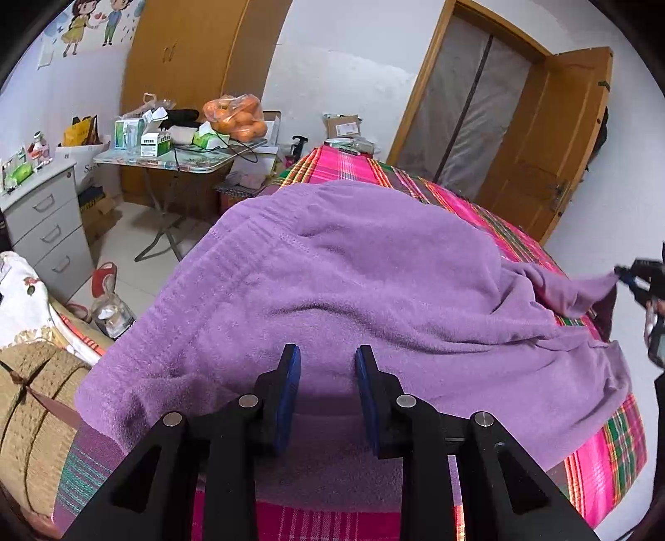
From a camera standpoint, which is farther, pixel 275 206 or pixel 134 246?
pixel 134 246

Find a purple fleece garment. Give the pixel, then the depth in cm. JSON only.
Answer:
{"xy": [353, 283], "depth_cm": 15.1}

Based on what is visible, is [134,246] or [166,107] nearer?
[166,107]

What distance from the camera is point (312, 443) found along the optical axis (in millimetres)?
103

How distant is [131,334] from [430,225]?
0.206 metres

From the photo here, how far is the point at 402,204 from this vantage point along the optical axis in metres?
0.191

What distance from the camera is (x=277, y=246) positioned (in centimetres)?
15.7

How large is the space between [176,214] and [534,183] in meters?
2.135

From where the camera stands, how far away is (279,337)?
0.409 ft

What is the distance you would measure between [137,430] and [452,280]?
0.698 feet

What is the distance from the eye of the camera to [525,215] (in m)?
1.085

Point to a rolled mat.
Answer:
[33,399]

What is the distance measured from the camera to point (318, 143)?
5.069 feet

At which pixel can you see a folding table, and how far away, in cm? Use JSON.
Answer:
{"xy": [174, 160], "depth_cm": 62.5}

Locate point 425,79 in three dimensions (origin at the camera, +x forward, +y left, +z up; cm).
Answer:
(115.1, -60.1, 130.3)

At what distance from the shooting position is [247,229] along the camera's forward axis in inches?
6.16

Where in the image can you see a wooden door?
(540, 137)

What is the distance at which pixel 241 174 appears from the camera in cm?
136.3

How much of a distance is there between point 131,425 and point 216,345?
0.197 feet

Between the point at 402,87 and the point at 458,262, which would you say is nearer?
the point at 458,262

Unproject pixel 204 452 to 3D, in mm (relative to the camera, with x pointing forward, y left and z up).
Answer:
(63, 41, -55)
